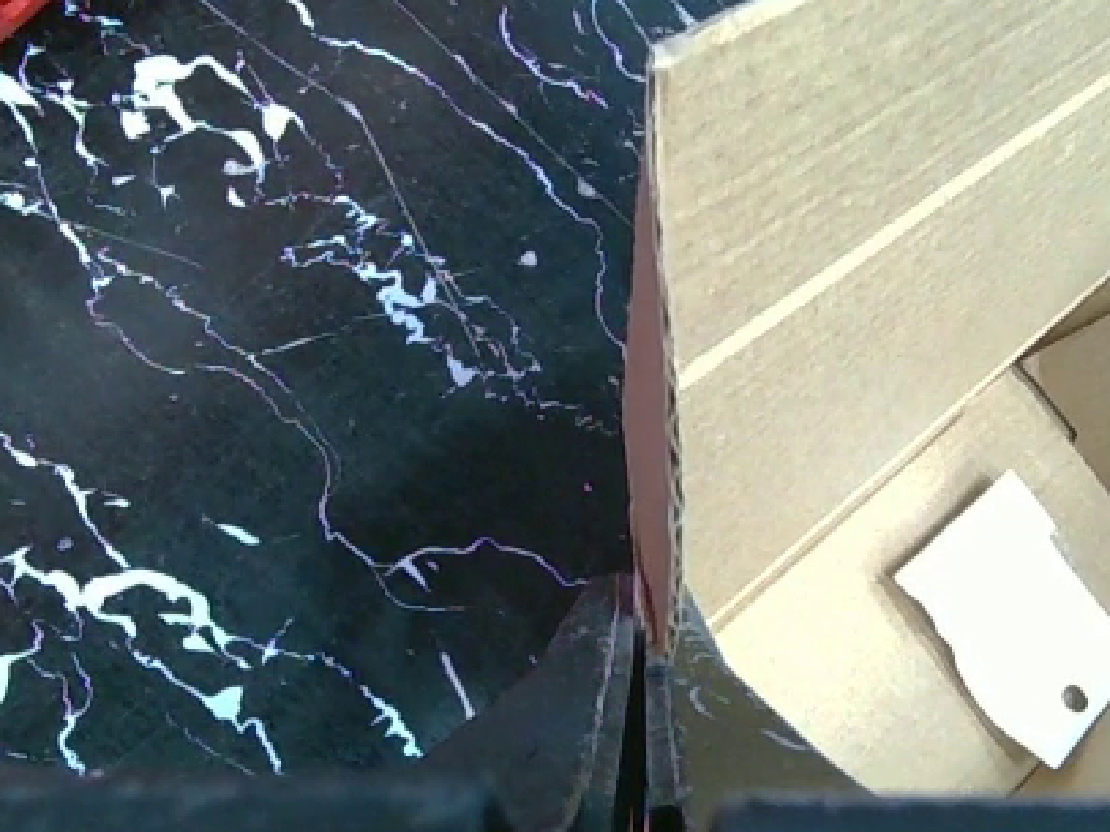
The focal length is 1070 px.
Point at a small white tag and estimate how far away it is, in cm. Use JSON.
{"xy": [1043, 661], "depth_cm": 29.0}
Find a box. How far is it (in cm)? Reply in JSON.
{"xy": [909, 156], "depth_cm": 13.3}
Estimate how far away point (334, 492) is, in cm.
26.1
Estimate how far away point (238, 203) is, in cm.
26.8
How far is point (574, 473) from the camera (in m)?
0.277
